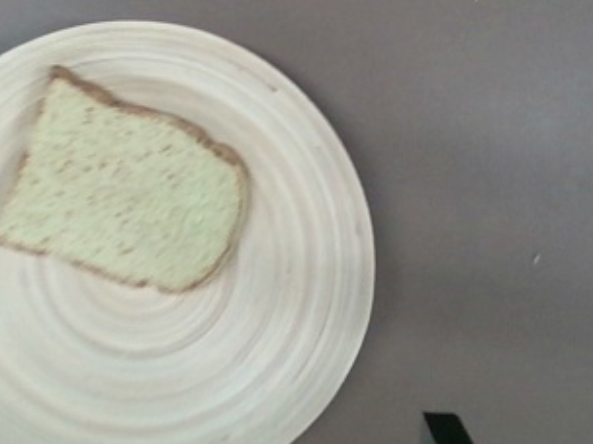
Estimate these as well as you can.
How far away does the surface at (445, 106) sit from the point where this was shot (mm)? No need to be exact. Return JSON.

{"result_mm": 509}

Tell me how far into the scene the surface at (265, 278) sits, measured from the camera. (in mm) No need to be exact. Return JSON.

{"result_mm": 496}

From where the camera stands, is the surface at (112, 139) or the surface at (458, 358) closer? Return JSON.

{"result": "surface at (112, 139)"}

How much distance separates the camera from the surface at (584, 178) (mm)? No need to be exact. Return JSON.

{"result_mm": 527}

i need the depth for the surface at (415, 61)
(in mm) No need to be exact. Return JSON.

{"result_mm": 502}

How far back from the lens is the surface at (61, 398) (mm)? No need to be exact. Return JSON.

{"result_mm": 497}

